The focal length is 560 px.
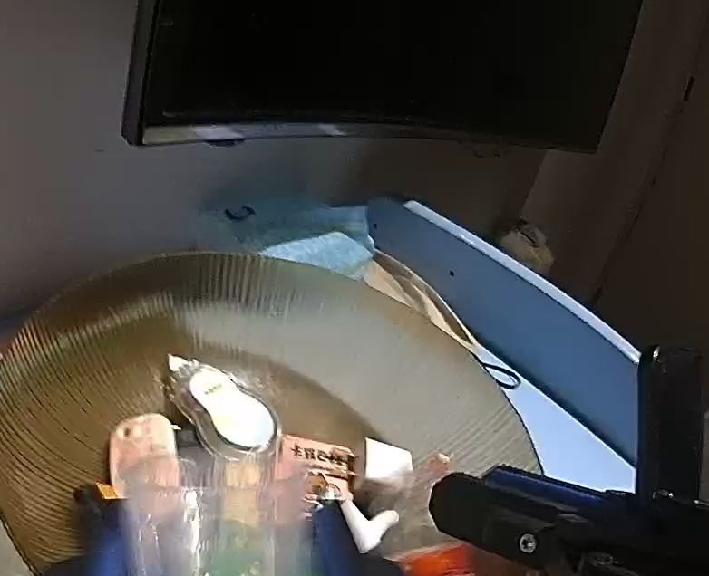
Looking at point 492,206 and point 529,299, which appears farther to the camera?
point 492,206

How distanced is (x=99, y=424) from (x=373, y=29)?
29.1cm

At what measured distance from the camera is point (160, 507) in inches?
4.33

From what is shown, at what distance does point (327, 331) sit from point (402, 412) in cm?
7.3

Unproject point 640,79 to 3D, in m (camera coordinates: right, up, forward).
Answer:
(1.271, 0.917, 2.065)

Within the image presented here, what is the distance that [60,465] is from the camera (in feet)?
0.73

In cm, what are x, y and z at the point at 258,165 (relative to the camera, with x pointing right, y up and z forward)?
(-8.1, 11.0, 48.3)

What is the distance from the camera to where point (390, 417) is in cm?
35.9

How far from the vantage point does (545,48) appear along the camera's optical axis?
0.57 m

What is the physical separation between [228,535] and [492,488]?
8.0 cm

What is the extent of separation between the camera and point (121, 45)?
31.4 centimetres

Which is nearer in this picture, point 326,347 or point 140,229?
point 326,347

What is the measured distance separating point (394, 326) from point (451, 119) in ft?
0.71

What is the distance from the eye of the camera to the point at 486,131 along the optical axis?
548 millimetres

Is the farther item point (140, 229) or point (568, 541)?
point (140, 229)

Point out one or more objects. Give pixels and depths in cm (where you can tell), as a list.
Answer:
- white oval tag (228,416): 29.6 cm
- clear plastic cup (217,566)
- ribbed amber glass plate (78,366)

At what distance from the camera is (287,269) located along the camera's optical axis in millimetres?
363

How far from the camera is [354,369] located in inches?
14.63
